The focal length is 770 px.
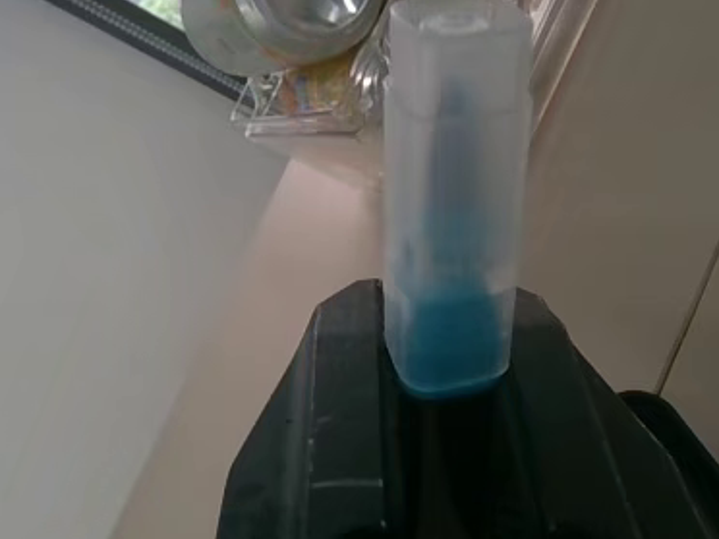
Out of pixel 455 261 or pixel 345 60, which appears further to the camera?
pixel 345 60

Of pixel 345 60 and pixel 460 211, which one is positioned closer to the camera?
pixel 460 211

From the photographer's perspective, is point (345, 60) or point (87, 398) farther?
point (87, 398)

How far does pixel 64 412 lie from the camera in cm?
61.1

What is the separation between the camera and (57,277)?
602mm

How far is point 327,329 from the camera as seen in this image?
0.244 ft

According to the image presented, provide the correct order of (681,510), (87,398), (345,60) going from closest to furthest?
(681,510) → (345,60) → (87,398)

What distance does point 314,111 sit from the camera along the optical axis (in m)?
0.322

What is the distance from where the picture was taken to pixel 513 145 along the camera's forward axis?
6.3cm

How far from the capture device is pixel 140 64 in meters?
0.619

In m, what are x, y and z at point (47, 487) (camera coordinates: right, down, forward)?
(-0.249, 0.174, 0.612)

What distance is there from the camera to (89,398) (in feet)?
2.023

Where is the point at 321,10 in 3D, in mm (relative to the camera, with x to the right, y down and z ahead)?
(-14, -94, 273)

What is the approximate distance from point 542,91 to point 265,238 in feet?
1.016

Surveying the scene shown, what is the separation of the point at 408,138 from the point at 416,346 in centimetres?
1.8

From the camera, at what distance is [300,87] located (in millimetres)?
326

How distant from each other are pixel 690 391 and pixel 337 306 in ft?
0.473

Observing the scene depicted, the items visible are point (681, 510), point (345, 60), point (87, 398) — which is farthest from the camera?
point (87, 398)

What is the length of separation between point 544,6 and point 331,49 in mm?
88

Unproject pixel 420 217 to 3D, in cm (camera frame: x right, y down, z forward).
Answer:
(0.5, -0.4, 6.4)

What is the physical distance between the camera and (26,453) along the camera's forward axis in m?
0.605

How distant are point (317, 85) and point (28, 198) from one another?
1.214 ft

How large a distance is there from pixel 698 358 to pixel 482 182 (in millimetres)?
155
